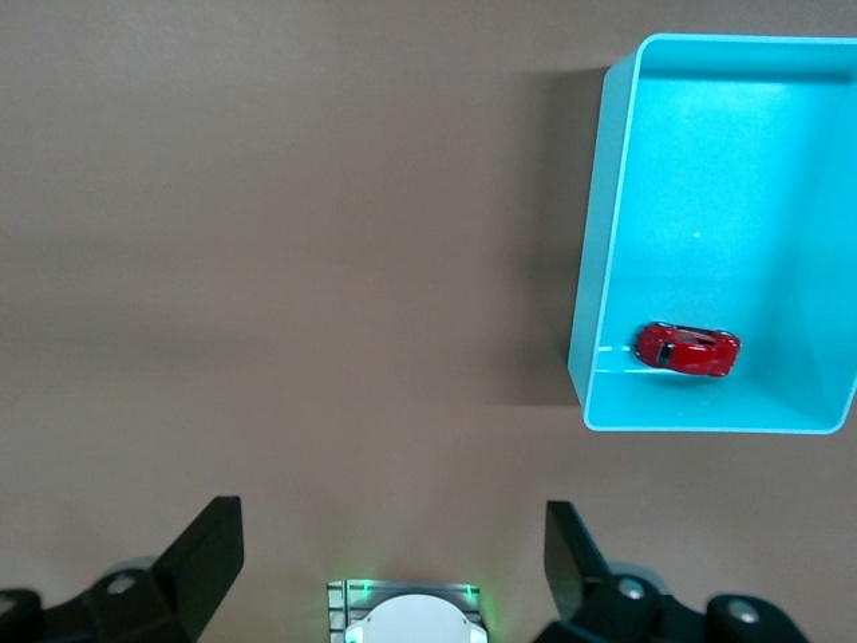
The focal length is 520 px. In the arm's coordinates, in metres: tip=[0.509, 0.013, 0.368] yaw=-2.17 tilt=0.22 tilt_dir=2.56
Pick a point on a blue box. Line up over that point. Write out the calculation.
Blue box: at (599, 256)
Where the gripper would land: (415, 262)
Offset right in the picture ≈ 0.158 m
Offset up in the picture ≈ 0.019 m
Picture right, in the arm's axes = (cos(yaw), sin(yaw)) = (cos(-2.17), sin(-2.17)) = (-0.564, -0.826)
Picture up, in the arm's axes = (-sin(yaw), cos(yaw)) = (0.826, -0.564)
Move = offset right * picture right + offset up * picture up = 0.158 * (-0.564, -0.826) + 0.019 * (0.826, -0.564) = (-0.073, -0.141) m
New position = tip + move = (0.509, 0.013) + (-0.073, -0.141) = (0.436, -0.128) m
Length of the move = sqrt((-0.073)^2 + (-0.141)^2) = 0.159 m
Lined up already (within 0.02 m)? 0.159 >= 0.02, so no
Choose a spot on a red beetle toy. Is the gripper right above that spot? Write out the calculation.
Red beetle toy: at (686, 348)
Where the gripper would land: (415, 262)
Offset right in the picture ≈ 0.264 m
Offset up in the picture ≈ -0.080 m
Picture right, in the arm's axes = (cos(yaw), sin(yaw)) = (cos(-2.17), sin(-2.17)) = (-0.564, -0.826)
Picture up, in the arm's axes = (-sin(yaw), cos(yaw)) = (0.826, -0.564)
Move = offset right * picture right + offset up * picture up = 0.264 * (-0.564, -0.826) + (-0.080) * (0.826, -0.564) = (-0.215, -0.173) m
New position = tip + move = (0.509, 0.013) + (-0.215, -0.173) = (0.294, -0.160) m
Length of the move = sqrt((-0.215)^2 + (-0.173)^2) = 0.276 m
Lined up (within 0.02 m)? 0.276 >= 0.02, so no
